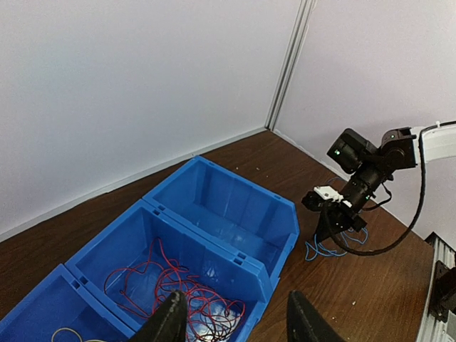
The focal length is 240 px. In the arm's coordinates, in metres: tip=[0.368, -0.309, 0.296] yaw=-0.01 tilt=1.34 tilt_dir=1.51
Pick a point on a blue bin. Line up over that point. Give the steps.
Blue bin: at (247, 220)
Spot straight below the gripper: below the picture
Offset right in the picture: about 0.066 m
Offset up in the picture: about 0.275 m
Picture right, in the arm's axes = (cos(yaw), sin(yaw)) = (cos(-0.01), sin(-0.01)) = (1.000, -0.010)
Picture up, in the arm's axes = (-sin(yaw), cos(yaw)) = (0.010, 1.000)
Move = offset right * picture right + offset up * picture up = 0.066 * (1.000, -0.010) + 0.275 * (0.010, 1.000) = (0.069, 0.274) m
Target = tip + move = (0.368, -0.309) + (0.069, 0.274) = (0.437, -0.035) m
Distance to move = sqrt(0.069^2 + 0.274^2) = 0.283 m
Lined up already (within 0.02 m)? 0.283 >= 0.02, so no
